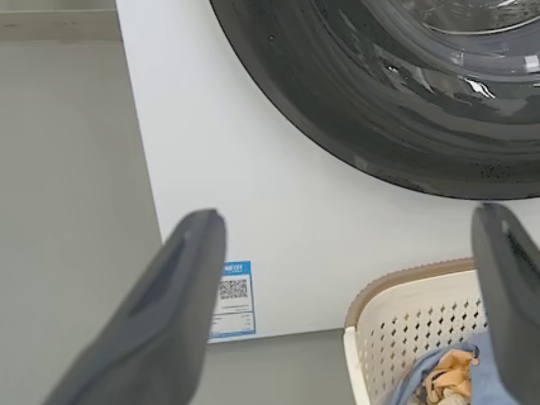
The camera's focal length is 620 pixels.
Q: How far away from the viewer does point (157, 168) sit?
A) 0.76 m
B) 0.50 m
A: B
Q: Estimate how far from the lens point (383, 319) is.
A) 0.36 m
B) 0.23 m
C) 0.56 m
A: C
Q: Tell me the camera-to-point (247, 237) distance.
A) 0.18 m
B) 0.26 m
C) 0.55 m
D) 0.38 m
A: C
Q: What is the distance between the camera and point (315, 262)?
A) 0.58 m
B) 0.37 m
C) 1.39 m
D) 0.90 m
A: A
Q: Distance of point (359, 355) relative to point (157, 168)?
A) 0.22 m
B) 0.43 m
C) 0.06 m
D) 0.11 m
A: A
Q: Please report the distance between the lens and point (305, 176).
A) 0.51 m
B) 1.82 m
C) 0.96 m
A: A
